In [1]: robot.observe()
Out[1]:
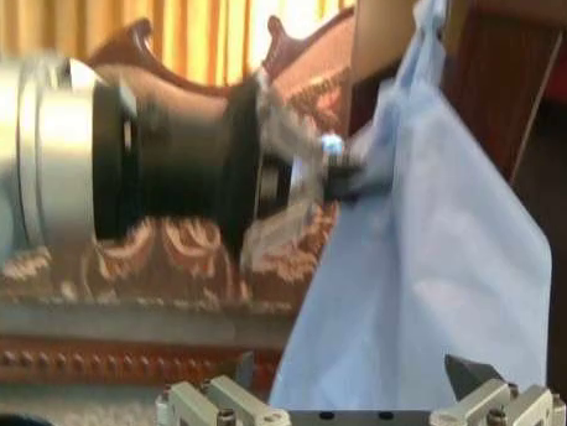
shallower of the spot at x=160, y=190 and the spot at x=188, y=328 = spot at x=160, y=190
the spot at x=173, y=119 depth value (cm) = 23.7
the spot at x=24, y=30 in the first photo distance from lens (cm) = 249.1
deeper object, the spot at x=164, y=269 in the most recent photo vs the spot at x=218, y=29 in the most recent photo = spot at x=218, y=29 in the most recent photo
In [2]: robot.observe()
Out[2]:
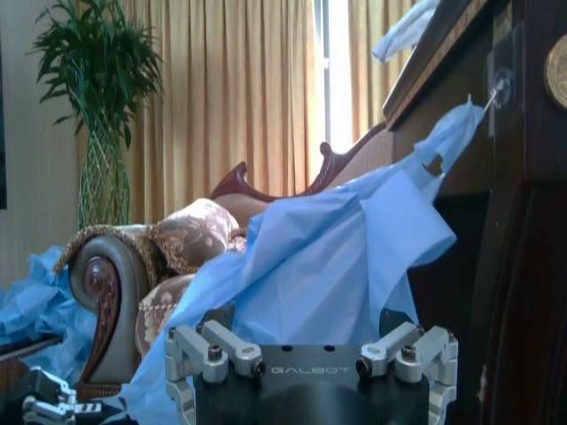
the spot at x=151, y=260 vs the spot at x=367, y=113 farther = spot at x=367, y=113
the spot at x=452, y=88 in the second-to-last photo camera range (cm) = 26.3
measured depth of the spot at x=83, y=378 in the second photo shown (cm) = 111.7
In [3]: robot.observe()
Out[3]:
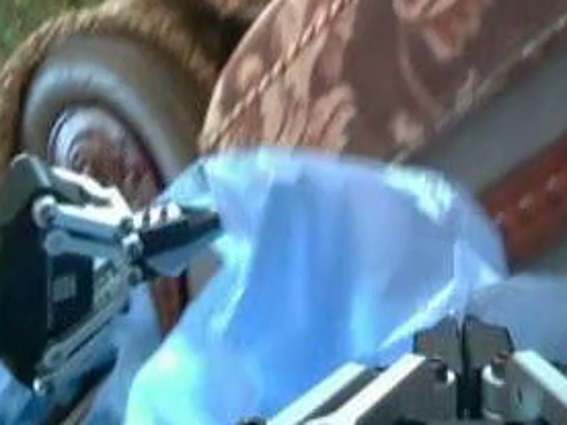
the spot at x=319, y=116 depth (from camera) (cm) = 81.2
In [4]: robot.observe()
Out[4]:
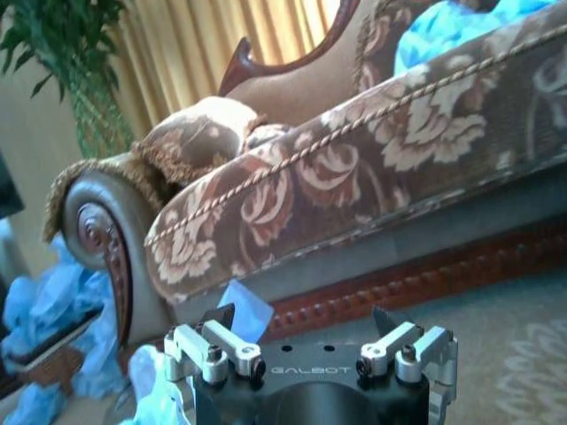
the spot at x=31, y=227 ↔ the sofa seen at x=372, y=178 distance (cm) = 239.3
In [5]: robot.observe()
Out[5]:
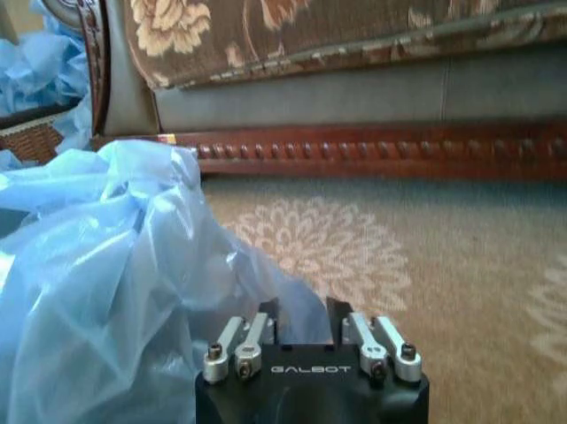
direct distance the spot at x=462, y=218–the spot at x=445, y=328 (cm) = 25.3
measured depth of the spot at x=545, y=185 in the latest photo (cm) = 62.9
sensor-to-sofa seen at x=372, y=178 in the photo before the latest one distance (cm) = 59.6
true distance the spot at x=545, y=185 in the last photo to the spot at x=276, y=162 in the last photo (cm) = 59.5
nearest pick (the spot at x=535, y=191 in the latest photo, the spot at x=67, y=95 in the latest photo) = spot at x=535, y=191 in the latest photo
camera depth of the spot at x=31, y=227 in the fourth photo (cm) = 198.4
